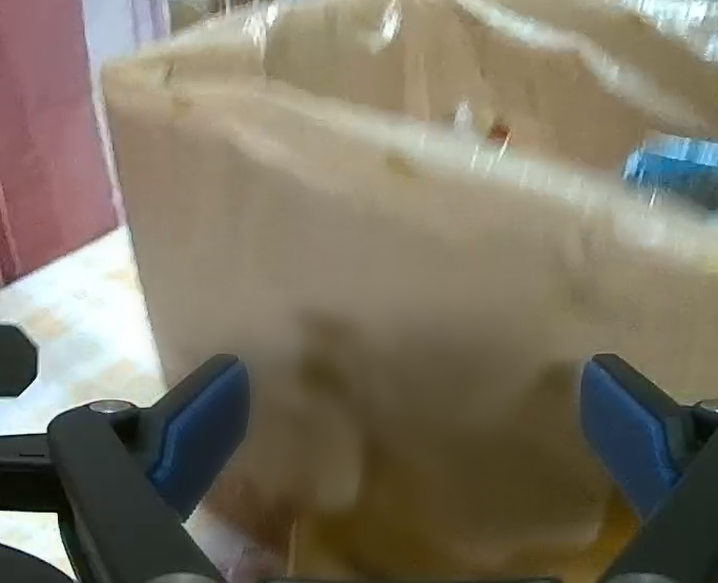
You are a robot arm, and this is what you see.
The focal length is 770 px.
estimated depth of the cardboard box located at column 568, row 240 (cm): 16.7
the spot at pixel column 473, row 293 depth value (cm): 19.3
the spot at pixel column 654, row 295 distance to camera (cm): 15.9
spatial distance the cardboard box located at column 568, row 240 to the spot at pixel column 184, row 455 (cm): 10.1
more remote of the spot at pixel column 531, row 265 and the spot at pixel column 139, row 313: spot at pixel column 139, row 313
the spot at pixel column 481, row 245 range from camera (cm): 18.3
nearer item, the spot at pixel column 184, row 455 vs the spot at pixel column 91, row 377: spot at pixel column 184, row 455
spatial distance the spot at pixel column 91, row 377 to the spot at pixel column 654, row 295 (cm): 39.7
